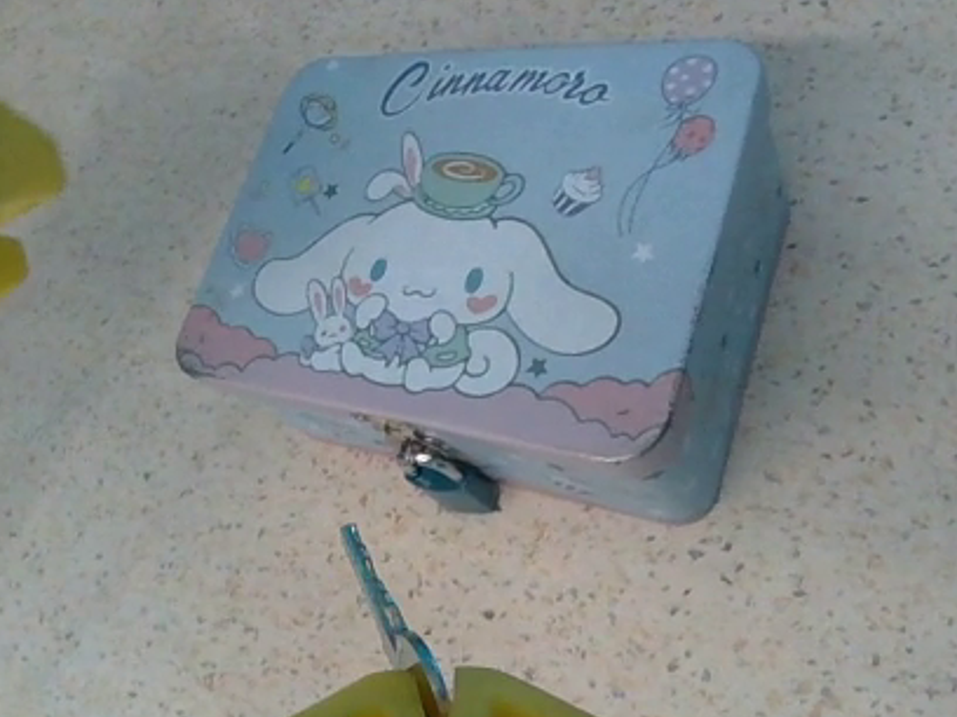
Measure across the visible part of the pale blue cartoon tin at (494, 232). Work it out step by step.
True size: about 13.4 cm
Opposite edges: (437, 461), (540, 49)
Apparent size = sqrt((540 - 437)^2 + (461 - 49)^2) = 425 px
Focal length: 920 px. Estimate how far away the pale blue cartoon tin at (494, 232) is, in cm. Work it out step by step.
Distance from the camera = focal length * true size / apparent size = 920 * 13.4 / 425 = 29.0 cm
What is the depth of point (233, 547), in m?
0.367
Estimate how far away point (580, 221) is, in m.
0.259
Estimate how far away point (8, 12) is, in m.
0.638
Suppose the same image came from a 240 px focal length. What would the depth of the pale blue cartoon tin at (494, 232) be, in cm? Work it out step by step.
Distance from the camera = focal length * true size / apparent size = 240 * 13.4 / 425 = 7.6 cm
